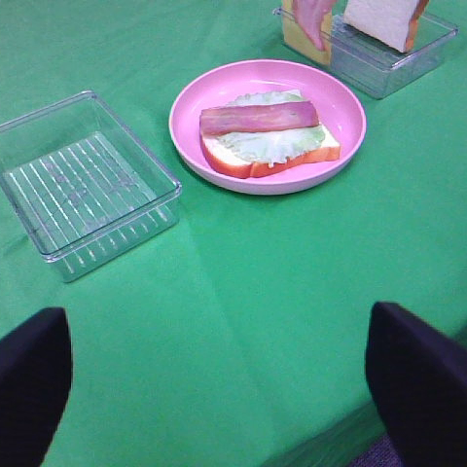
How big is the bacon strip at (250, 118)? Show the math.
Physical span ~ 12.6 cm
Edge pixels: (199, 122), (317, 113)
Span in pixels = sqrt((317 - 199)**2 + (122 - 113)**2) = 118 px
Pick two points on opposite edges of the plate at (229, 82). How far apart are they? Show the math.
Physical span ~ 20.5 cm
Edge pixels: (169, 126), (365, 126)
Span in pixels = 365 - 169 = 196 px
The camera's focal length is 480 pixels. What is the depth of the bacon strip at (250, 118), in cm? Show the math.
Distance = focal length * physical span / span in pixels = 480 * 12.6 / 118 = 51.3 cm
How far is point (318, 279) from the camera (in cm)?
41.7
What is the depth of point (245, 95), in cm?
54.7
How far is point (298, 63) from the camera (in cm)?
63.4
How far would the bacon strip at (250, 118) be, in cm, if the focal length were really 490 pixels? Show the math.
Distance = focal length * physical span / span in pixels = 490 * 12.6 / 118 = 52.3 cm
